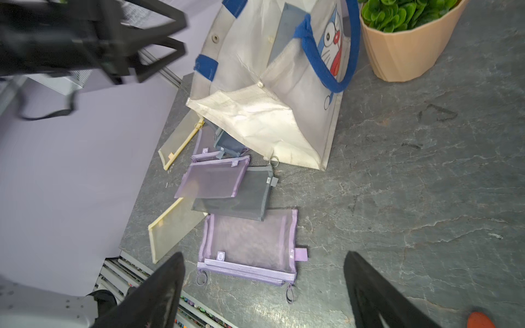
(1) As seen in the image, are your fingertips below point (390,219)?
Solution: Yes
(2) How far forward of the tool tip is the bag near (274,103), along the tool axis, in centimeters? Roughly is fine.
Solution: Roughly 17 centimeters
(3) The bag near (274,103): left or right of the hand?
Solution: Right
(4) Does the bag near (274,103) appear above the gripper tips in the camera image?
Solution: Yes
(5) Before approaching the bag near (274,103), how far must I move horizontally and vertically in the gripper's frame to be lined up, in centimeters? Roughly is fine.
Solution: Right: 1 centimeter, then up: 4 centimeters
